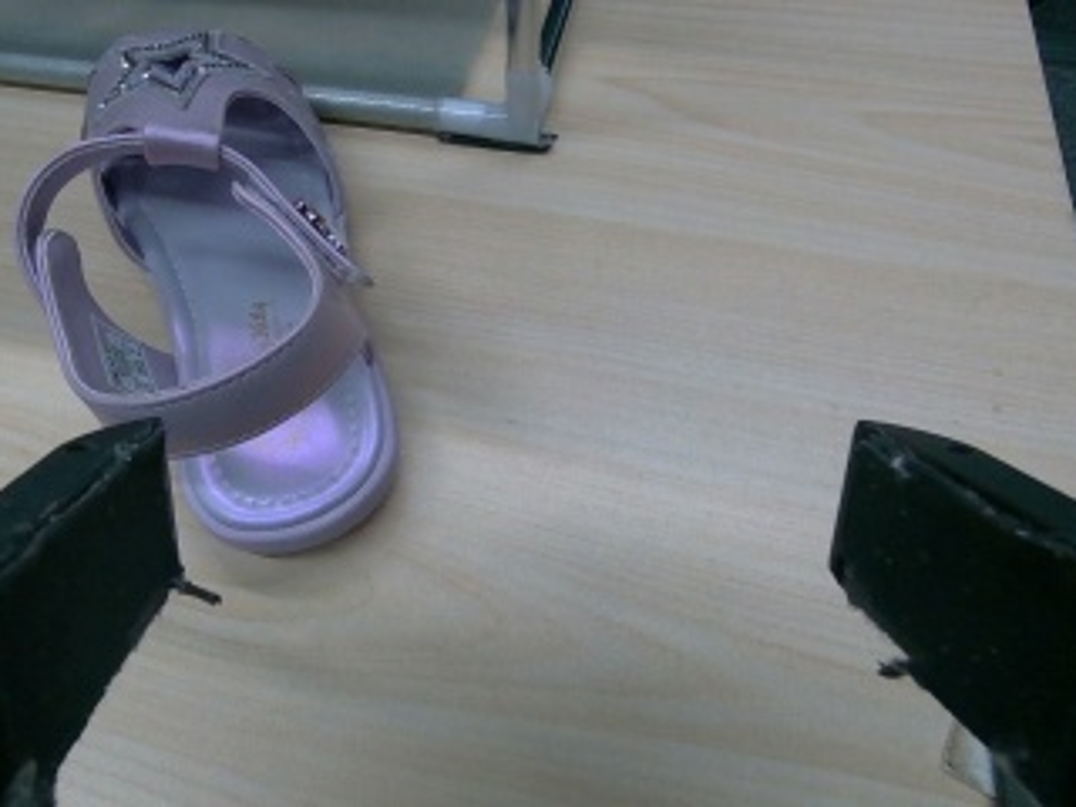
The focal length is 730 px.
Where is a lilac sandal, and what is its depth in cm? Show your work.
Position in the image: (206, 156)
Opposite edges: (58, 345), (345, 250)
Span in the image = √((345 − 58)² + (345 − 250)²) = 302 px
Physical span ≈ 6.3 cm
Distance from the camera = focal length × physical span / span in the image = 730 × 6.3 / 302 = 15.2 cm
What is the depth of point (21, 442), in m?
0.199
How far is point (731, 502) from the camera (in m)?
0.176
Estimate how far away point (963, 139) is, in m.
0.235
